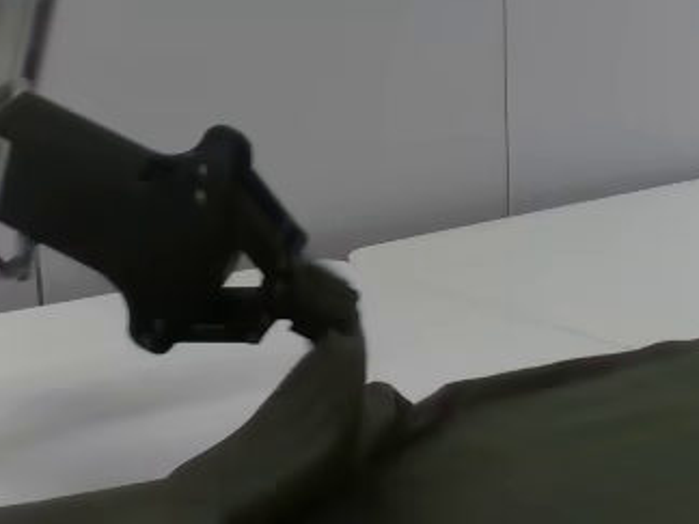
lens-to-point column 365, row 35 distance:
97 centimeters.
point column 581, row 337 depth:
72 centimeters.
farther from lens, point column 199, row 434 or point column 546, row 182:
Point column 546, row 182.
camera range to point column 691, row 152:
116 centimeters.
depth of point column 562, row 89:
108 centimeters.
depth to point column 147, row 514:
50 centimeters.
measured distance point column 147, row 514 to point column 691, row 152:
78 centimeters.
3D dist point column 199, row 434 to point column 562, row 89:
58 centimeters.
